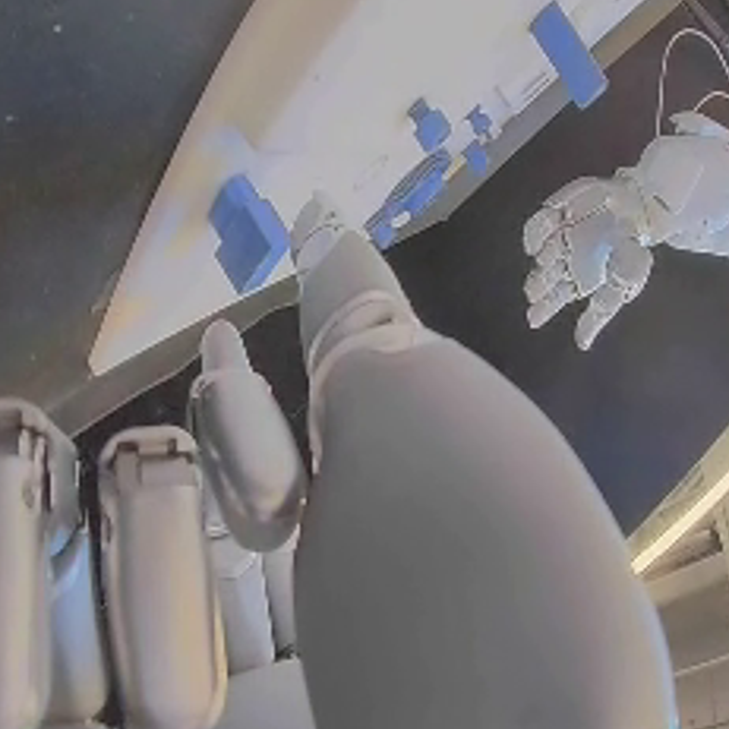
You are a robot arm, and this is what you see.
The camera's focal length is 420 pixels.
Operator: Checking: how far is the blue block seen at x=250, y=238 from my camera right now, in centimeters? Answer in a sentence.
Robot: The estimated depth of the blue block seen at x=250, y=238 from the camera is 12.3 centimeters.
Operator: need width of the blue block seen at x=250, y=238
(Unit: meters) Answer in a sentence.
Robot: The breadth of the blue block seen at x=250, y=238 is about 0.019 meters.
